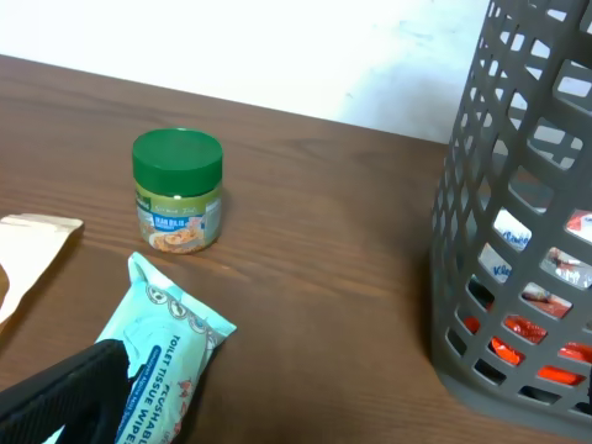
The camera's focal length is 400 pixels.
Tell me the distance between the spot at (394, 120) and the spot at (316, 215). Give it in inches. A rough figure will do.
About 11 in, straight-line.
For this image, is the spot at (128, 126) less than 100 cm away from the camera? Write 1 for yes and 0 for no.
1
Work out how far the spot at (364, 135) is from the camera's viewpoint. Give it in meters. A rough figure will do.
The camera is 0.59 m from the spot at (364, 135).
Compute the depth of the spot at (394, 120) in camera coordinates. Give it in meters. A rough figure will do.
I'd estimate 0.60 m.
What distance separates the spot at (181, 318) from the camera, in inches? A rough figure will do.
The spot at (181, 318) sits about 9 in away.
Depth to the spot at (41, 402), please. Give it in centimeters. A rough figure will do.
7 cm, roughly.
